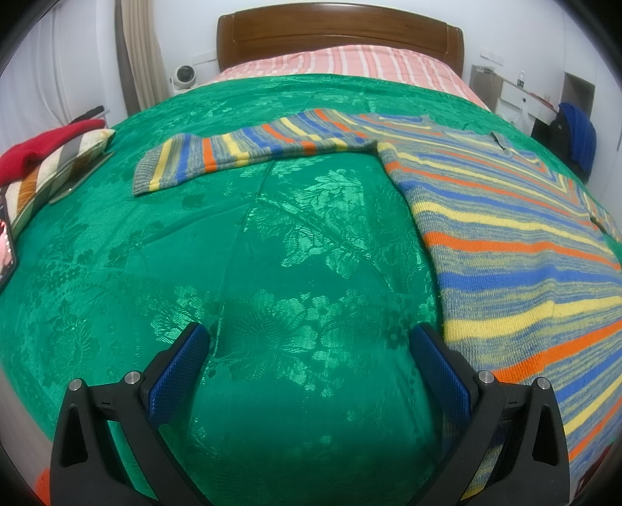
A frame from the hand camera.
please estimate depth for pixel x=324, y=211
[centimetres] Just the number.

14.9

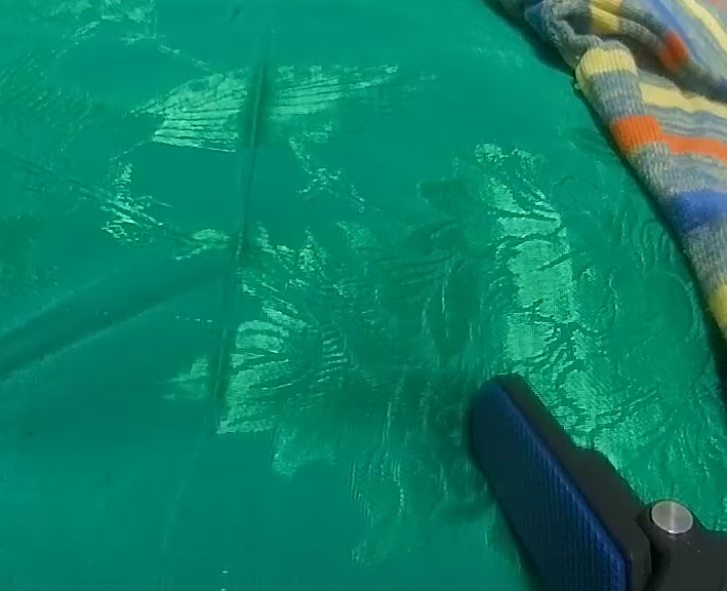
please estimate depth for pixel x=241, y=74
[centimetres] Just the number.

15.2

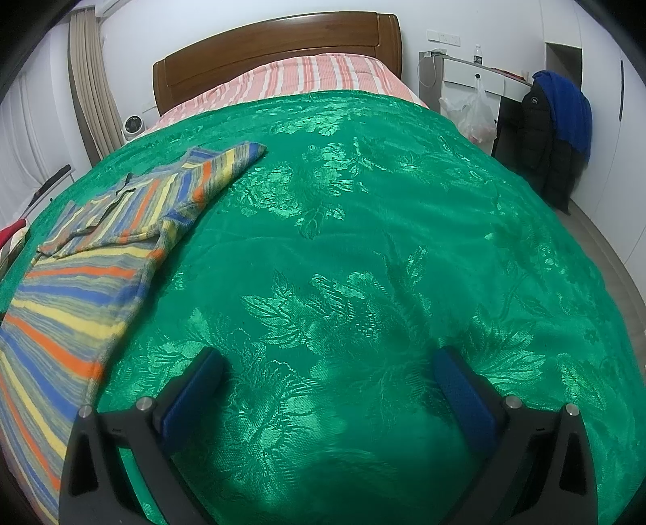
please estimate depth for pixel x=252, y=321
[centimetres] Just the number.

11.0

